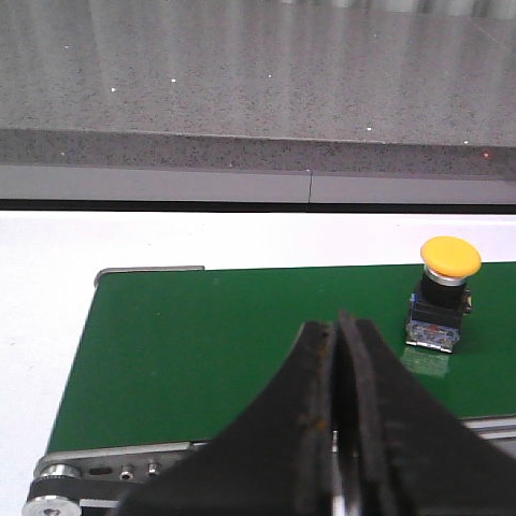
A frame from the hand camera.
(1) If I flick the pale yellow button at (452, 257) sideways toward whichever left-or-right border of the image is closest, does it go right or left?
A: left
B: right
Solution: B: right
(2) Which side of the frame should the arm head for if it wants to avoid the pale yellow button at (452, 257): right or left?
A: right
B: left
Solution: B: left
